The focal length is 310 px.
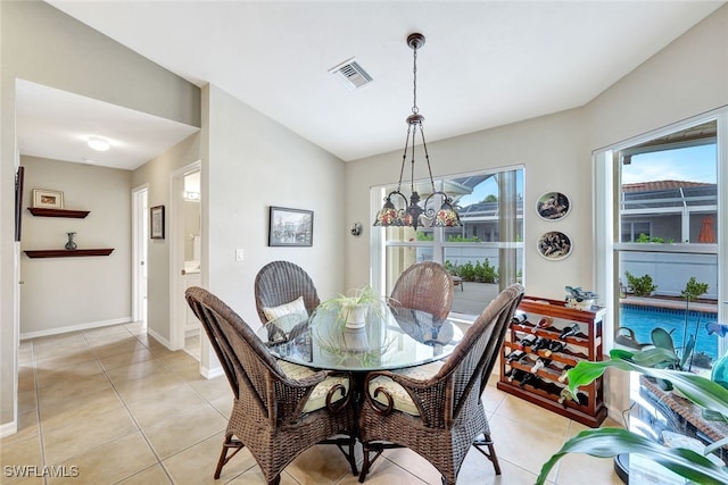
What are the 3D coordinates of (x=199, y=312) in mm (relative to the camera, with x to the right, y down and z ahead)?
(-779, 334, 1458)

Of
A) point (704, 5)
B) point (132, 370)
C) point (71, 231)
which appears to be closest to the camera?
point (704, 5)

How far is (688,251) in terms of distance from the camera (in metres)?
1.84

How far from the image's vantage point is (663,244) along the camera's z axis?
1995mm

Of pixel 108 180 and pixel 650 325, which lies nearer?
pixel 650 325

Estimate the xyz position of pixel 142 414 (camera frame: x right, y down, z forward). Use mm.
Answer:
(-1678, 1303, 2334)

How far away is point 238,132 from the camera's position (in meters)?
3.06

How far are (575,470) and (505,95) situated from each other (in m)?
2.59

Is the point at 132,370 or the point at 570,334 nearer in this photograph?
the point at 570,334

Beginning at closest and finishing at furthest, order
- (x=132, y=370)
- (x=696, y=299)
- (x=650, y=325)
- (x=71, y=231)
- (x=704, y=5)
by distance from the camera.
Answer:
(x=704, y=5), (x=696, y=299), (x=650, y=325), (x=132, y=370), (x=71, y=231)

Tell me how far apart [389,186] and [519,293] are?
2.67 m

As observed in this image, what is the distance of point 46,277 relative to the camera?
4.05m

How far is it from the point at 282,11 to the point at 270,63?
0.53 meters

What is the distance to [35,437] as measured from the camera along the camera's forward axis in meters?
2.04

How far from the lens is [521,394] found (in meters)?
2.53

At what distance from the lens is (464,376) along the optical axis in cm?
146

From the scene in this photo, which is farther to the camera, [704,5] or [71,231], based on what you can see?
[71,231]

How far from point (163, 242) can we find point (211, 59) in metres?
2.21

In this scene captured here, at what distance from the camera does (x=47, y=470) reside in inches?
69.3

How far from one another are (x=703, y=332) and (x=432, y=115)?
7.98 feet

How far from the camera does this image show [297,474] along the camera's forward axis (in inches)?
68.8

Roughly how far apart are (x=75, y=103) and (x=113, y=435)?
8.34ft

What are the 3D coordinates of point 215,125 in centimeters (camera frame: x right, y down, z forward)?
(-139, -110, 289)
